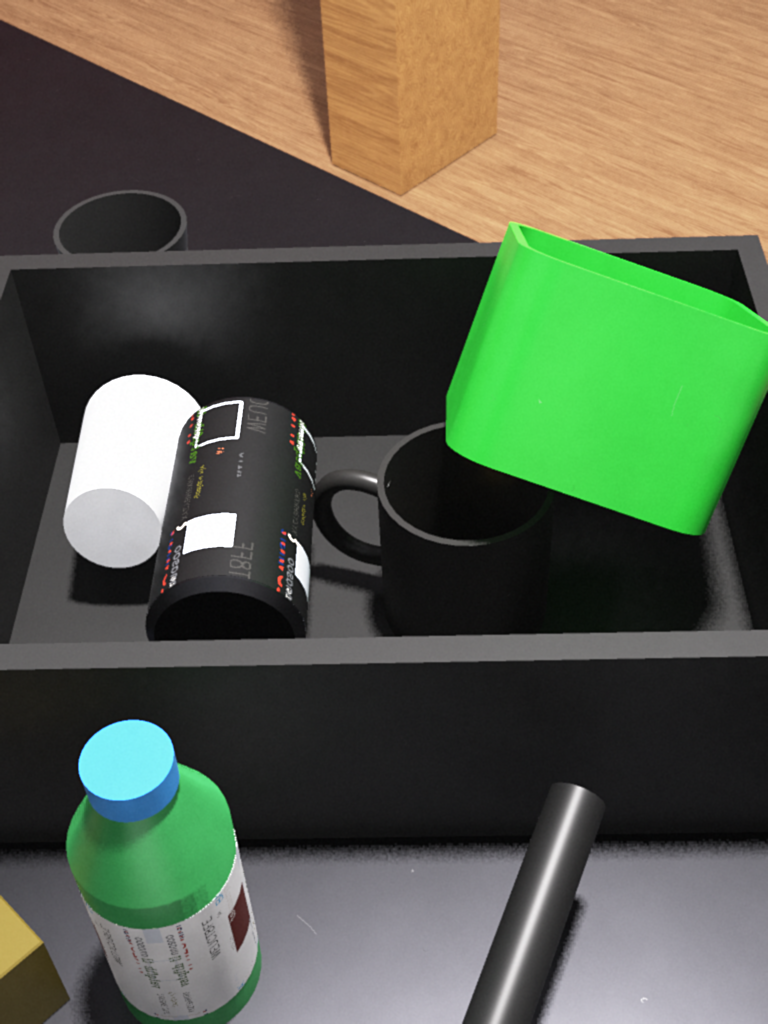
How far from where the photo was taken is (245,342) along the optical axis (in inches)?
27.17

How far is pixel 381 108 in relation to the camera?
2193 mm

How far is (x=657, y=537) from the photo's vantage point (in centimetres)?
67.6

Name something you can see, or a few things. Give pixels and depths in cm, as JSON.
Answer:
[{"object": "bottle", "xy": [163, 880], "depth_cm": 43.5}, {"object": "mug", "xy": [443, 568], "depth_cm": 57.6}]

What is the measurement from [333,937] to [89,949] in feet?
0.322

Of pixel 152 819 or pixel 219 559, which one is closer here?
pixel 152 819

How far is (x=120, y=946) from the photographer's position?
1.514ft

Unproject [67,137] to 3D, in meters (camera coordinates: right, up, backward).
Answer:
(-0.232, 0.275, -0.979)

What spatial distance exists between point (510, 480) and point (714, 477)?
122mm

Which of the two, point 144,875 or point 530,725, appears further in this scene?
point 530,725

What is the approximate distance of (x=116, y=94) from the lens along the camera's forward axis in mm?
1021

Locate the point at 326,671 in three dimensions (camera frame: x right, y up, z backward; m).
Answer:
(-0.021, -0.058, -0.483)

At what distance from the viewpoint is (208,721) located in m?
0.506

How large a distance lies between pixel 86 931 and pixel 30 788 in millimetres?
62

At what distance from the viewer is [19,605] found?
2.165ft

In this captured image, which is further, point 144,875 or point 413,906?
point 413,906

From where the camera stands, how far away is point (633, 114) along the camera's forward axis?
2447 mm

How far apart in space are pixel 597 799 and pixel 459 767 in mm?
61
